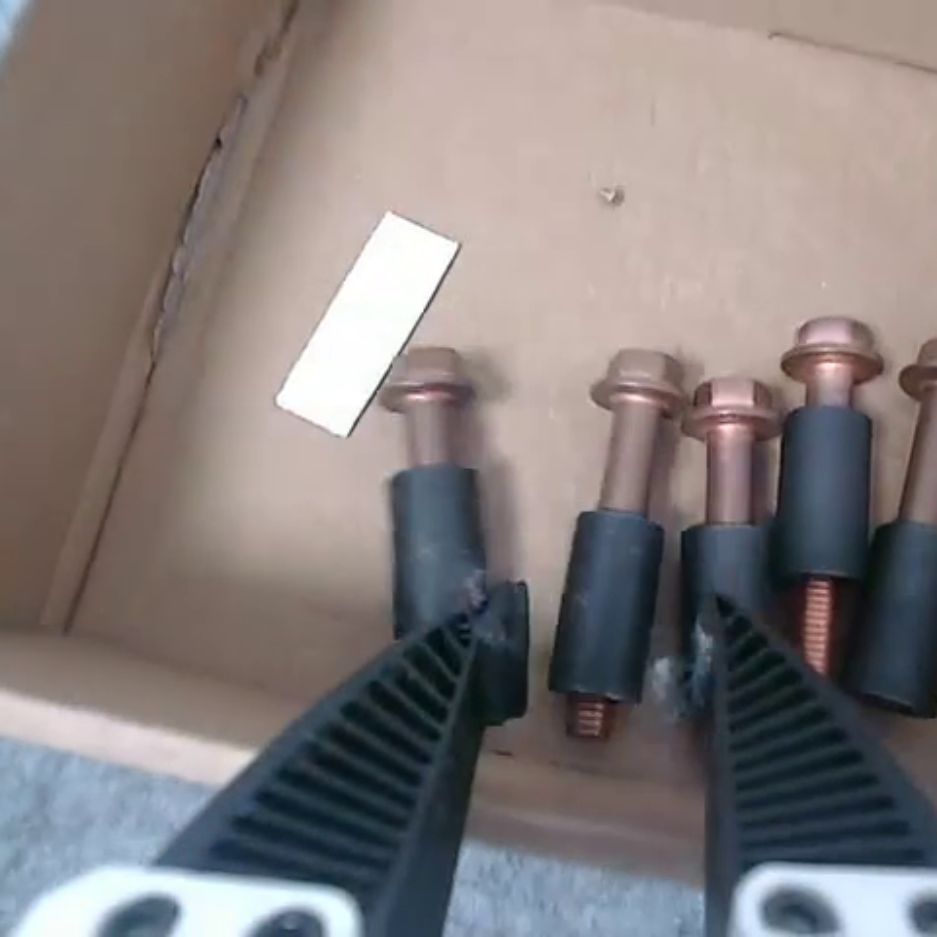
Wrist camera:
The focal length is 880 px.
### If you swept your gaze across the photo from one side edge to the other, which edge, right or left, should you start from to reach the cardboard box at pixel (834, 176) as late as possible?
Left

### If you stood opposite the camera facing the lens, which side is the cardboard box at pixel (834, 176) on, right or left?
Left

